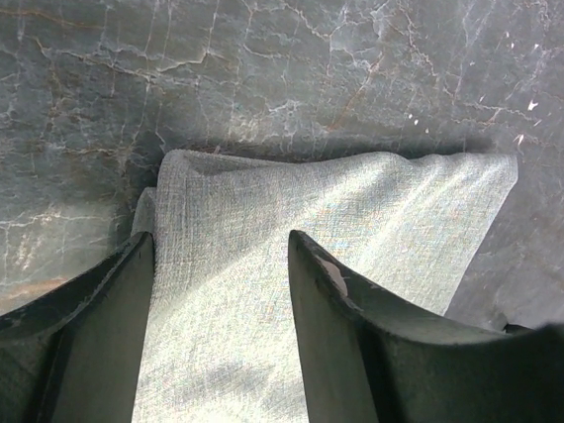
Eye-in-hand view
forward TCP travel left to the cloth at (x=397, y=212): 49 millimetres
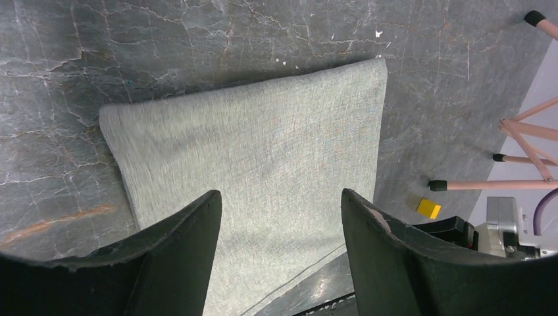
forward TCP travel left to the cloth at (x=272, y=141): 89 millimetres
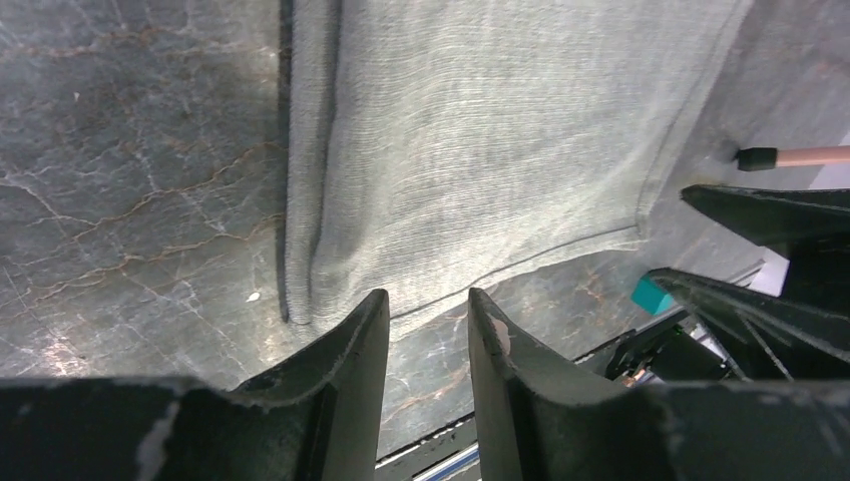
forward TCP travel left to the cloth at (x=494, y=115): 70 millimetres
